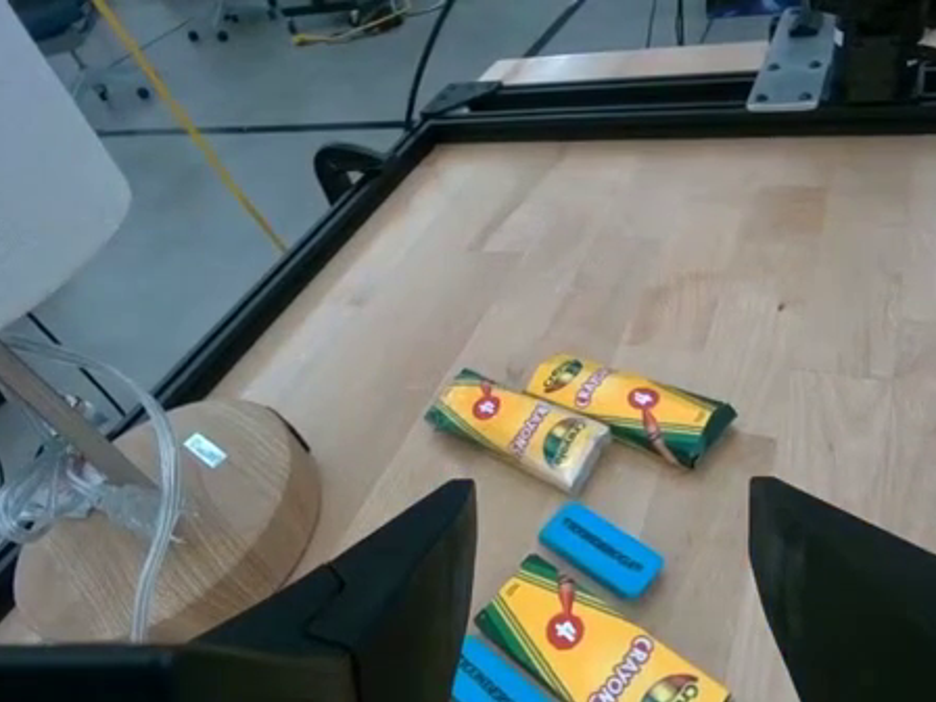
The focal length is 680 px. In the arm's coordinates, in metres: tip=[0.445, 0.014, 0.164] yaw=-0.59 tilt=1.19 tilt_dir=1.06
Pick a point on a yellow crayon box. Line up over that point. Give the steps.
Yellow crayon box: at (648, 698)
Spot straight below the gripper: below the picture
Error right in the picture ≈ -0.004 m
Error up in the picture ≈ 0.032 m
Picture right, in the arm's axes = (cos(yaw), sin(yaw)) = (cos(-0.59), sin(-0.59)) = (0.831, -0.556)
Picture up, in the arm's axes = (-sin(yaw), cos(yaw)) = (0.556, 0.831)
Move = error right · picture right + error up · picture up = -0.004 · (0.831, -0.556) + 0.032 · (0.556, 0.831) = (0.014, 0.029) m
Goal = tip + move = (0.445, 0.014) + (0.014, 0.029) = (0.459, 0.043) m
Length of the move = √(0.014² + 0.029²) = 0.032 m
Lined up to begin with (within 0.02 m)? 0.032 ≥ 0.02, so no
